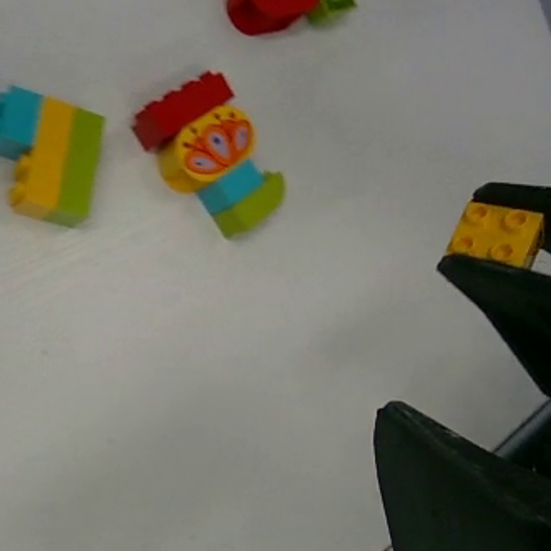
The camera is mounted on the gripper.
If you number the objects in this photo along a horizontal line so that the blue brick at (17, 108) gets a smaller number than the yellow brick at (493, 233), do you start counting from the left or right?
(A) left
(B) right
(A)
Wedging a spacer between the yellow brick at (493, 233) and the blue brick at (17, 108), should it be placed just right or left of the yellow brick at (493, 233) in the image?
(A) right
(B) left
(B)
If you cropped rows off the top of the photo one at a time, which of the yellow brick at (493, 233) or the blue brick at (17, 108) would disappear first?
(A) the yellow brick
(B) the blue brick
(B)
